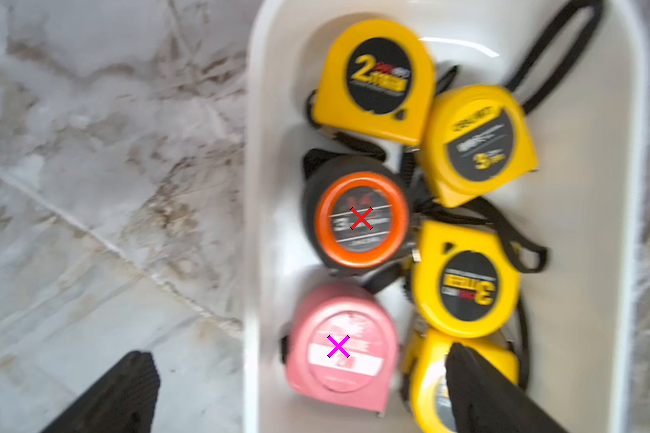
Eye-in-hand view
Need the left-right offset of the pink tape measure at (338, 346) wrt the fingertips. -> right by 2.0 centimeters
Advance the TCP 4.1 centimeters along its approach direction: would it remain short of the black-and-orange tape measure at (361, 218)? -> yes
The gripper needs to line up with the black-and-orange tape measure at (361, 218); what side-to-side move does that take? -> right by 2.9 centimeters
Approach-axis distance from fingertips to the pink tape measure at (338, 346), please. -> 6.0 centimeters
